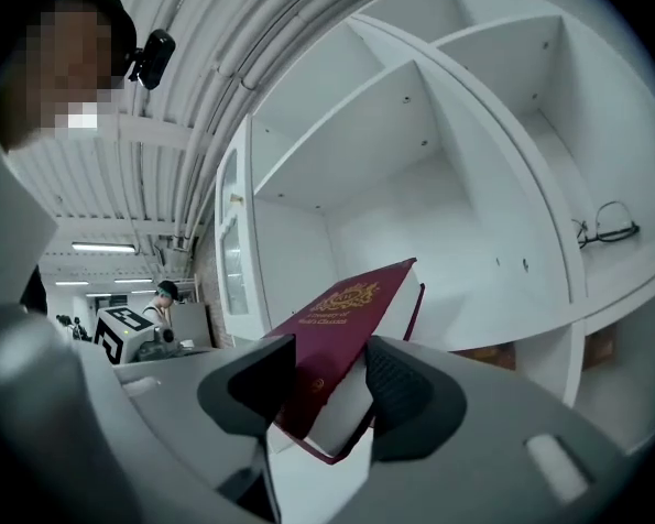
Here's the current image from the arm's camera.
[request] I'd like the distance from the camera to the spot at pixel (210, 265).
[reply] 1866 millimeters
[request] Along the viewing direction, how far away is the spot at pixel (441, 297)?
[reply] 307 millimeters
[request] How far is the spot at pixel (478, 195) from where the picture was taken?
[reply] 200 millimeters
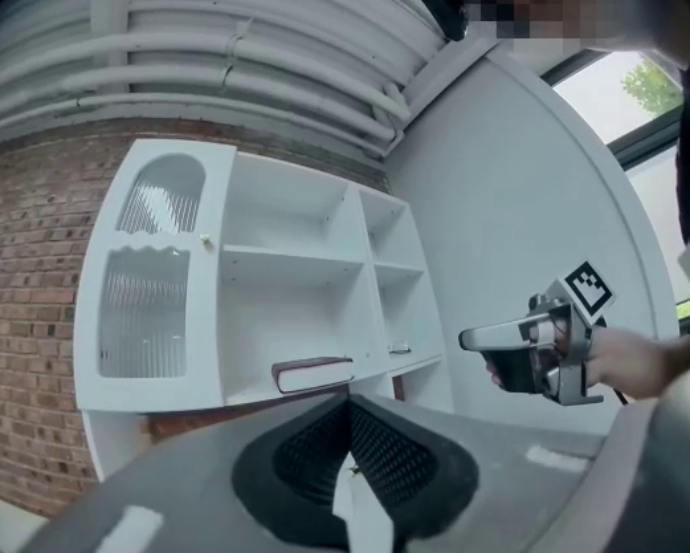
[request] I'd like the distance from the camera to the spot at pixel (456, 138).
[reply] 922 millimeters
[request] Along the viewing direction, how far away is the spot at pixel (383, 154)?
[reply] 1204 millimeters
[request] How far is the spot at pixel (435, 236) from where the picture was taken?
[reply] 1027 millimeters
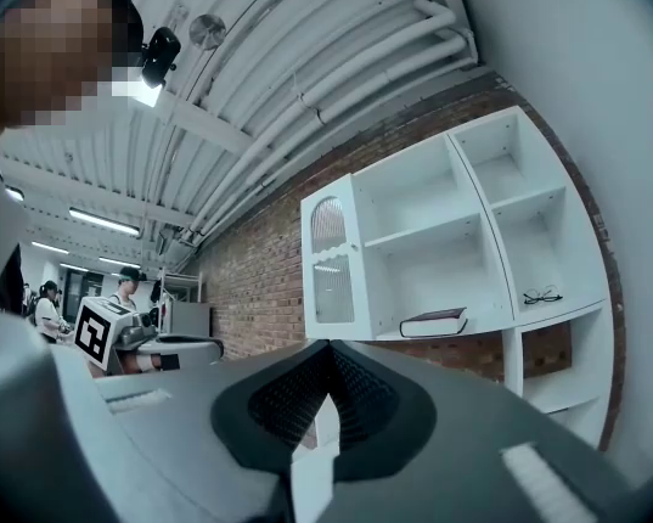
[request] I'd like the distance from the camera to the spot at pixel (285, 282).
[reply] 1354 millimeters
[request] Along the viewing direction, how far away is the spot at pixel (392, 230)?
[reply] 806 millimeters
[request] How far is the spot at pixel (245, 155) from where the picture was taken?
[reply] 1240 millimeters
